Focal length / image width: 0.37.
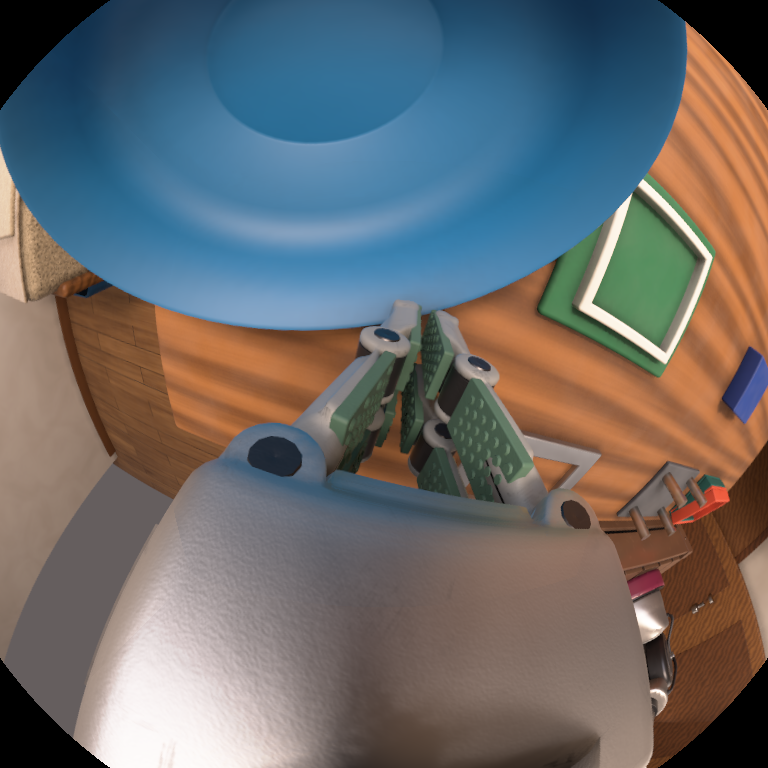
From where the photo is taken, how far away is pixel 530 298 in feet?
0.511

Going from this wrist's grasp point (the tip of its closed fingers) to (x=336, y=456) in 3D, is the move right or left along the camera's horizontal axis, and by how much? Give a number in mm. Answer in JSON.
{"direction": "left", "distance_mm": 21}

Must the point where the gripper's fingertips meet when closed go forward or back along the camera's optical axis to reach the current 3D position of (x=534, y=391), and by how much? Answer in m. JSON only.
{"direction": "forward", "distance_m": 0.062}

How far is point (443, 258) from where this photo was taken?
129 millimetres

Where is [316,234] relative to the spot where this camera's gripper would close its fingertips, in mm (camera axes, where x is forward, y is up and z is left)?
(12, 76, 50)

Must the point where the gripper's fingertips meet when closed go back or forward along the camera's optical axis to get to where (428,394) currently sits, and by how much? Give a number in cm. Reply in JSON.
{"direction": "back", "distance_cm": 2.8}

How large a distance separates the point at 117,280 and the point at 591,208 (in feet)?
0.706

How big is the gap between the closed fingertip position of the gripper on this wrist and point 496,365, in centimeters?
8.5

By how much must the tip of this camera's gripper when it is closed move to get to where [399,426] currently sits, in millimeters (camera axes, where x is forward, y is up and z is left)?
(90, -40, 0)

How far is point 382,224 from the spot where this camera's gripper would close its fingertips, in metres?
0.081

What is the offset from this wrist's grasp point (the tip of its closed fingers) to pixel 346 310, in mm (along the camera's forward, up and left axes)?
(10, 30, 31)

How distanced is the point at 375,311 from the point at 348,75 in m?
0.126

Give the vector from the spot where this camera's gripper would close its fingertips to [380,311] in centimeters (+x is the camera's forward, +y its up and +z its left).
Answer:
(0.8, 2.8, 1.4)

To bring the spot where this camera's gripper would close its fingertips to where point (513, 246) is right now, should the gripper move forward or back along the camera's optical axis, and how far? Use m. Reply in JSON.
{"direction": "back", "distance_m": 0.018}

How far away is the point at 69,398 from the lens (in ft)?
3.935

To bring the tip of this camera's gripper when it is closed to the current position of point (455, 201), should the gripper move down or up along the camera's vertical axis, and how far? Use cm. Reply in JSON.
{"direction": "up", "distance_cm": 8.8}

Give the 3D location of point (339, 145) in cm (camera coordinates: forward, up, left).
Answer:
(11.0, 12.4, 2.3)

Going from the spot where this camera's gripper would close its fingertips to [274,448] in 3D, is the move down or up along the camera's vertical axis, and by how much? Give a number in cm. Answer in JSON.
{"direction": "down", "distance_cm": 1.7}

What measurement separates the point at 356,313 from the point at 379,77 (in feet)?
0.412

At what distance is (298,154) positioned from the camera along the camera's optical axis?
0.111 meters
